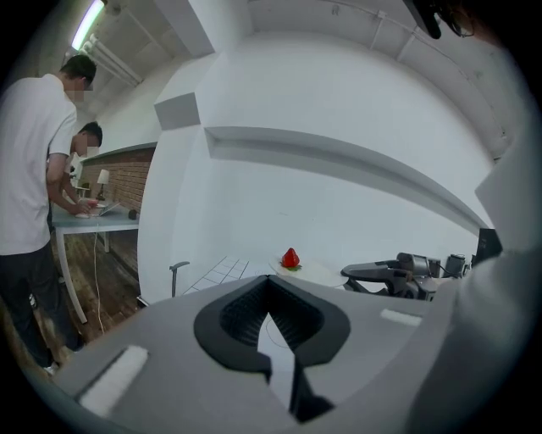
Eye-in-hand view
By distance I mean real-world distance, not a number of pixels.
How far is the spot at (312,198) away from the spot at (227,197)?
521 mm
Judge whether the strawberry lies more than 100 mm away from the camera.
Yes
